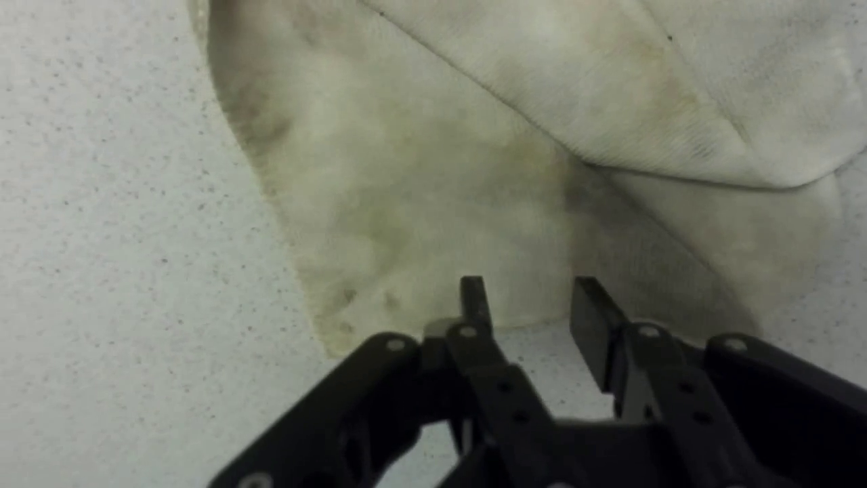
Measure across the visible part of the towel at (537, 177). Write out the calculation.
Physical span ~ 24.5 cm
Endpoints: (259, 177), (834, 177)
Span in pixels = 834 - 259 = 575 px
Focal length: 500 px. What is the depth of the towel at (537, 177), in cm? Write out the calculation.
Depth = focal length * physical span / span in pixels = 500 * 24.5 / 575 = 21.3 cm
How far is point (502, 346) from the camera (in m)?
0.25
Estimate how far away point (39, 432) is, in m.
0.30
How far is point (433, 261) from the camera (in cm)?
23.1
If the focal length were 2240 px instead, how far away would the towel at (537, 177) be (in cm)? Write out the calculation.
Depth = focal length * physical span / span in pixels = 2240 * 24.5 / 575 = 95.4 cm
